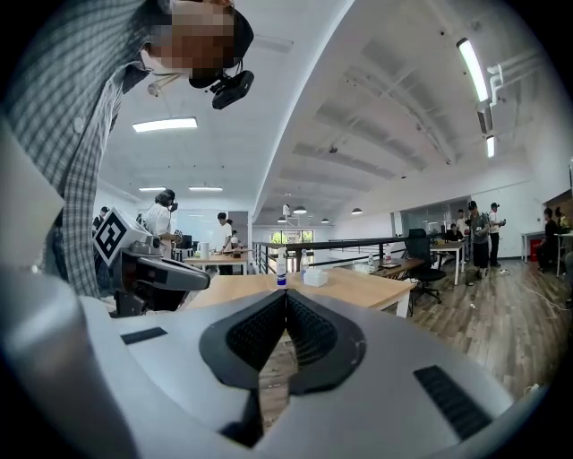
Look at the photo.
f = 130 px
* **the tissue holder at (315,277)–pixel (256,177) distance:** 5.235m
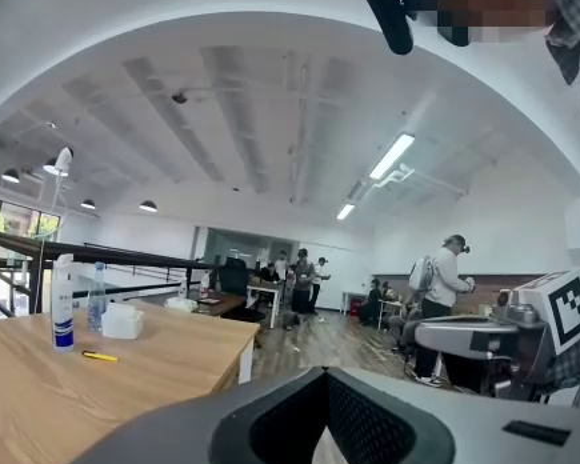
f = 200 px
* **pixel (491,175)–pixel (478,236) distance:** 0.980m
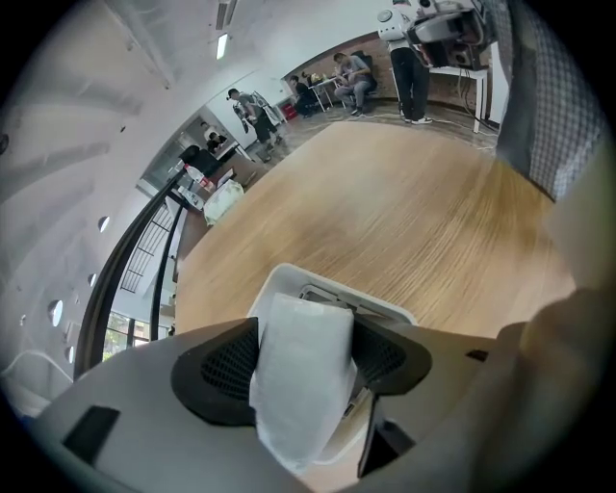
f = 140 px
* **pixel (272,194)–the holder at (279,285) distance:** 0.270m
